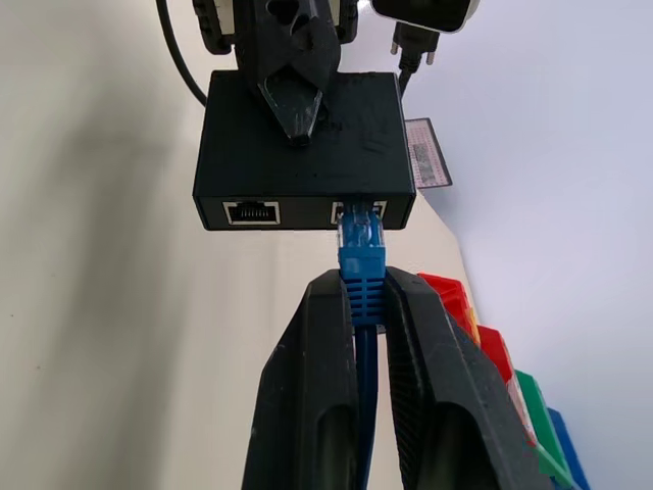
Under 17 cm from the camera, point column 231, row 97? Yes
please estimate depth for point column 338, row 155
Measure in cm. The camera is 11.2 cm from point column 338, row 155.
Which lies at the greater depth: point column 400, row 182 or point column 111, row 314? Looks like point column 111, row 314.
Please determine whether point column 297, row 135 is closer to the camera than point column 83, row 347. Yes
